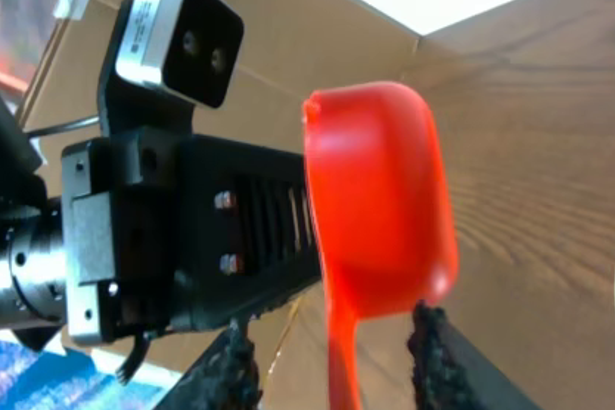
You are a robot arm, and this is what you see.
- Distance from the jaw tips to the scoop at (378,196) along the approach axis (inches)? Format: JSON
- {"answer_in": 1.0}
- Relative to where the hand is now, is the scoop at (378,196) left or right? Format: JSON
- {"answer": "right"}
